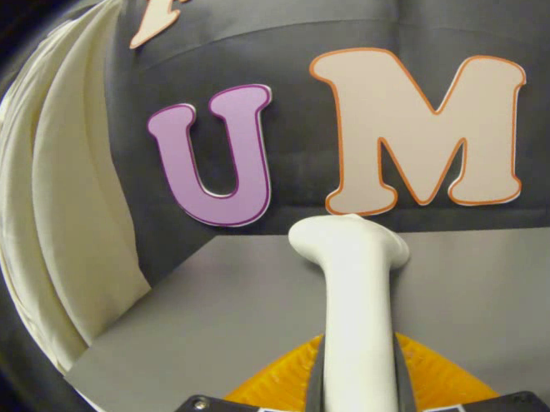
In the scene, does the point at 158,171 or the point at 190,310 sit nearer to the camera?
the point at 190,310

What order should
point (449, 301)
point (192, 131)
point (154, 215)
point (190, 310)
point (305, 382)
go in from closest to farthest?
point (305, 382) < point (449, 301) < point (190, 310) < point (192, 131) < point (154, 215)

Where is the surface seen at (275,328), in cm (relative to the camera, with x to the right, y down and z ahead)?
(-0.5, 9.9, 18.0)

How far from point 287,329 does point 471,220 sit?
42.8 cm

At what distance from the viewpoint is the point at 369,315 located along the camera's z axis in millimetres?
125

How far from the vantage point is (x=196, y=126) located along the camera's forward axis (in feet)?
1.702

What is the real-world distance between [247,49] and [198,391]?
21.46 inches

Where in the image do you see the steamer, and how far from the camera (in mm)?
[356, 315], 126 mm

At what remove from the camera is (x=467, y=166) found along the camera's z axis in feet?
1.225

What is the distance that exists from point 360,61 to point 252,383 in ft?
1.573

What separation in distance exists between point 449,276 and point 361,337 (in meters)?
0.142

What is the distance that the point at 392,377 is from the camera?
8.7 cm

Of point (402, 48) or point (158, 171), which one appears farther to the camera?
point (158, 171)

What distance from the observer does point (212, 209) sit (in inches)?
23.15

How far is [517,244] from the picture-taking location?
221mm

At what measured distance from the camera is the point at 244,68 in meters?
0.444

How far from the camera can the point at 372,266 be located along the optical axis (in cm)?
16.0

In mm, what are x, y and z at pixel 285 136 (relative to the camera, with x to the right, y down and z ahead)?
(12, -137, 465)
